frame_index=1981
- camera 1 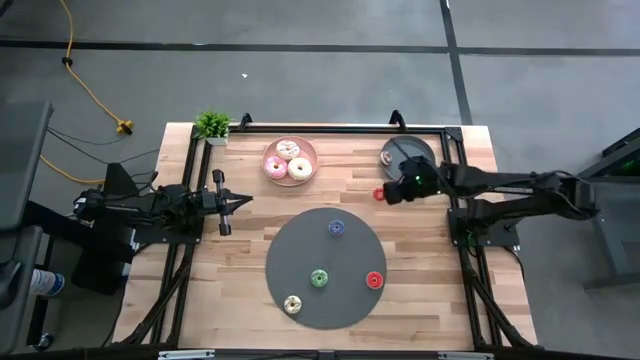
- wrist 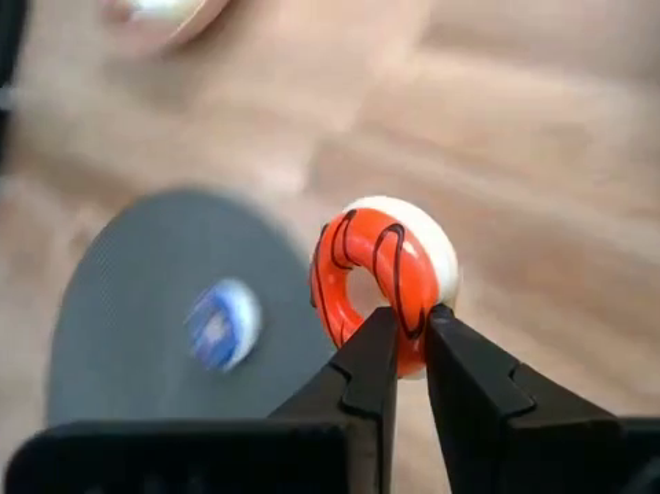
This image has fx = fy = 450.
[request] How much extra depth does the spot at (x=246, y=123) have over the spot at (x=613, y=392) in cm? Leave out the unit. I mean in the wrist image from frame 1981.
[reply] 13.9
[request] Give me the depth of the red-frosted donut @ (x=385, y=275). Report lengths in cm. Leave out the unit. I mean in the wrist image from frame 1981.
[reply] 10.6
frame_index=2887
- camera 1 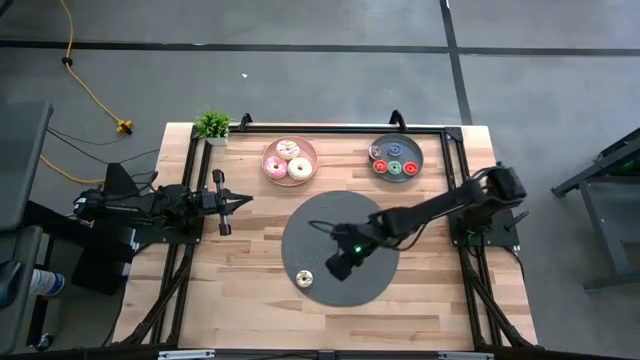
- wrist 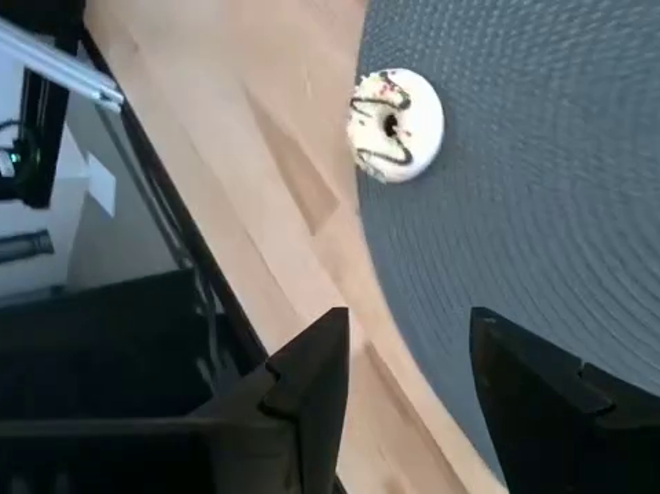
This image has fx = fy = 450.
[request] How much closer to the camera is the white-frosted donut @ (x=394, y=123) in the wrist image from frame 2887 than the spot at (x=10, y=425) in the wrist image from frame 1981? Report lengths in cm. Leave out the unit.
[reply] 30.4
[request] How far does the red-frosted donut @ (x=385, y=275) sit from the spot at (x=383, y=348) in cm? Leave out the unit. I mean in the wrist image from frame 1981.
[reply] 2.9
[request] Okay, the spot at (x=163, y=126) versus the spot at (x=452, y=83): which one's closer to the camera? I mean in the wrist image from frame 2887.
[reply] spot at (x=452, y=83)
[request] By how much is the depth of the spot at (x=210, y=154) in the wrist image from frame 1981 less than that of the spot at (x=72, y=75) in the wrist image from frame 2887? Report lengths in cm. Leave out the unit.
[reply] 11.7
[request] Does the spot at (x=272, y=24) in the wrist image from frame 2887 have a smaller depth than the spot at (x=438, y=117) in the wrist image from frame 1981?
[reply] nope
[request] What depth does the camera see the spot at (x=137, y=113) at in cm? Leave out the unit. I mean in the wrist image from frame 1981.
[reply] 38.2
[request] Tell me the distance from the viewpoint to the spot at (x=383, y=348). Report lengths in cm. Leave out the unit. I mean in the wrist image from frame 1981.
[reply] 8.0
